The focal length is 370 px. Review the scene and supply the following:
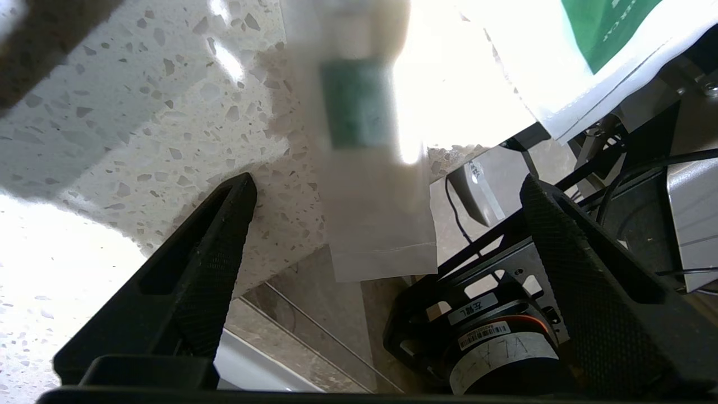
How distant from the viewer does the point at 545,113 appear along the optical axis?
117mm

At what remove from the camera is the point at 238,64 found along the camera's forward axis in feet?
0.329

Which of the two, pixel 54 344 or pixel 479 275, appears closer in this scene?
pixel 54 344

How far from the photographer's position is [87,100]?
0.099 meters

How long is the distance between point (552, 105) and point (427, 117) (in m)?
0.040

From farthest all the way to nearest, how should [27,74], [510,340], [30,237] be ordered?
[510,340]
[30,237]
[27,74]

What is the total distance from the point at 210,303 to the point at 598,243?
10.5cm

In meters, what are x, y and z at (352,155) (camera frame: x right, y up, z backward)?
(-0.003, 0.016, -0.119)

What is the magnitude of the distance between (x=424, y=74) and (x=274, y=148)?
5.1 cm

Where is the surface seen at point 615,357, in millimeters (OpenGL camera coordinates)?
(58, -35, -83)

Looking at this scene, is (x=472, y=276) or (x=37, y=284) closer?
(x=37, y=284)

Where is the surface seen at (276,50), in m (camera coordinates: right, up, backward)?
(-0.023, 0.042, -0.099)

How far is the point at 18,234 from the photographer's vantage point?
0.393 ft

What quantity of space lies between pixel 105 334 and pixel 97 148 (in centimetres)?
6.1

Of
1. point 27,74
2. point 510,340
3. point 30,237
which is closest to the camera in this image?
point 27,74

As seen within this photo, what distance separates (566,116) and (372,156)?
6.4cm

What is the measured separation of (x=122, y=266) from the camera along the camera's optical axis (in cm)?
13.5

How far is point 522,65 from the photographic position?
109 mm

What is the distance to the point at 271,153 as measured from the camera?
11.8cm

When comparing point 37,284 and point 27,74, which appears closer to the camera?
point 27,74

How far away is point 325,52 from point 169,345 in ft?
0.262

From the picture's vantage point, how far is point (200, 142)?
11.2 cm

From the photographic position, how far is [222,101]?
106 mm
